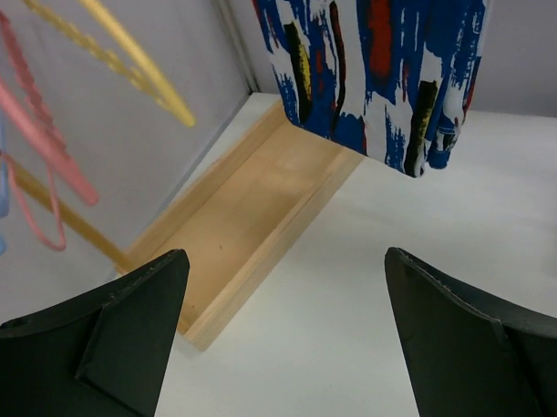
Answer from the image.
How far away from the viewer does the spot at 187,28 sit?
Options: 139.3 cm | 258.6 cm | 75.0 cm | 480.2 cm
75.0 cm
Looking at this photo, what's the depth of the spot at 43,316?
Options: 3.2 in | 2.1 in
3.2 in
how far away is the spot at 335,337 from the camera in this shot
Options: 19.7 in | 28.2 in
19.7 in
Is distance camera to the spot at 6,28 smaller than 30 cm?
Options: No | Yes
No
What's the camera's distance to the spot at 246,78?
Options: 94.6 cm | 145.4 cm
94.6 cm
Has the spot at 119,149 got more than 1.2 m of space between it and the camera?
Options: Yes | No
No
